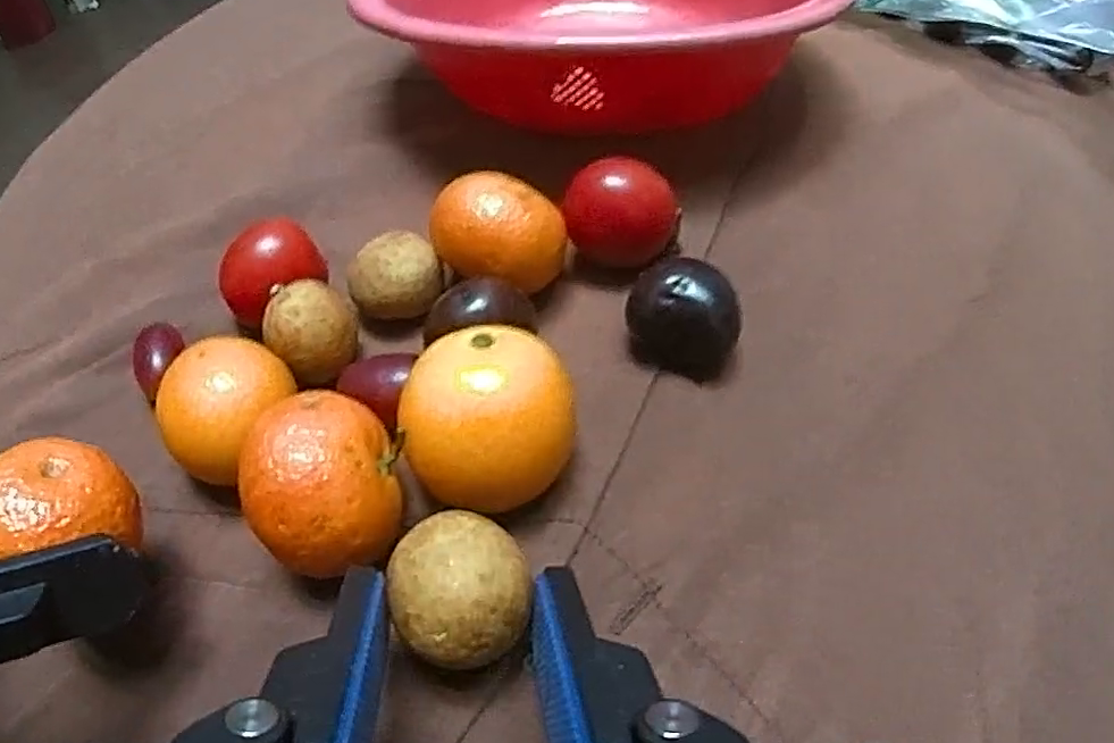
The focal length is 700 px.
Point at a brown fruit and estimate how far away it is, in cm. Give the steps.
Location: (394, 277)
Edges: (348, 275), (443, 275)
Span in pixels = 443 - 348 = 95 px
Real span ≈ 2.6 cm
Distance from the camera = focal length × real span / span in pixels = 700 × 2.6 / 95 = 19.2 cm
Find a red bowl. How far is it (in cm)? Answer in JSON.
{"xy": [639, 10], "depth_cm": 28.3}
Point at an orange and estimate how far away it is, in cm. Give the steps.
Location: (488, 395)
Edges: (399, 419), (575, 419)
Span in pixels = 575 - 399 = 176 px
Real span ≈ 3.5 cm
Distance from the camera = focal length × real span / span in pixels = 700 × 3.5 / 176 = 13.9 cm
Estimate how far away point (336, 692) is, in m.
0.09
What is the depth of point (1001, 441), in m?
0.14
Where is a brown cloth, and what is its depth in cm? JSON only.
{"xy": [999, 503], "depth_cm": 12.9}
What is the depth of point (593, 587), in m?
0.14
